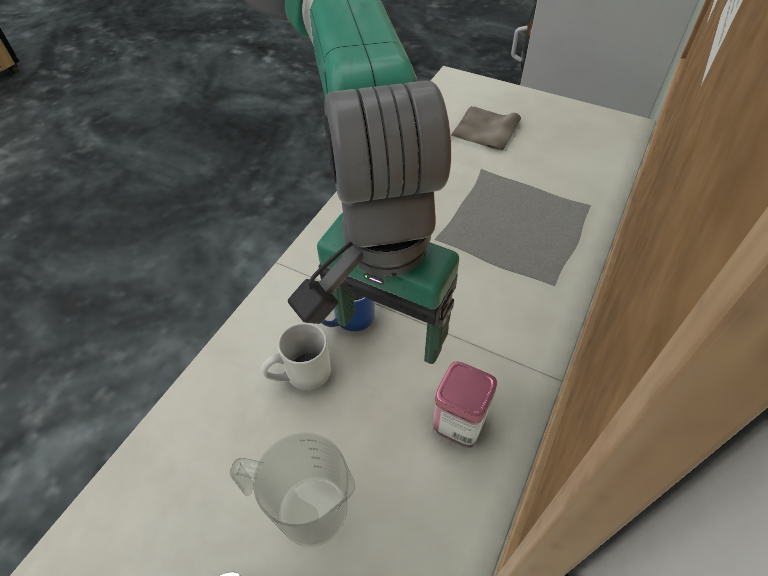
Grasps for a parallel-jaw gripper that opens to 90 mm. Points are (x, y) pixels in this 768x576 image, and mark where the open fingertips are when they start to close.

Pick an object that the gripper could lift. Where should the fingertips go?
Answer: [[434, 393], [492, 409]]

